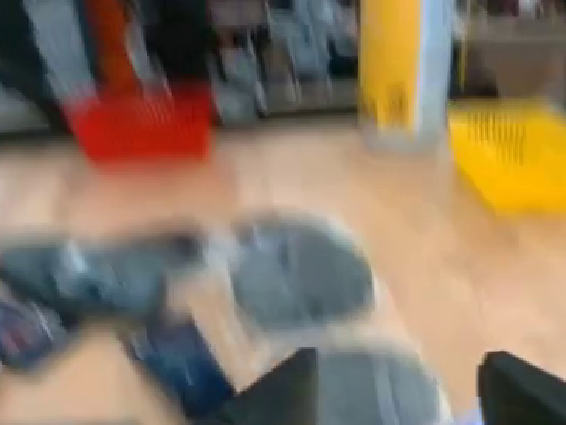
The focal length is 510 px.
Q1. Looking down the gripper's axis, how far ahead of the tips is the grey disc @ (x=379, y=390), in centimeters? Just the number.
A1. 14.2

Q2. vertical offset of the grey disc @ (x=379, y=390) from the tool axis in the end effector's frame, in centimeters?
A2. down: 9.7

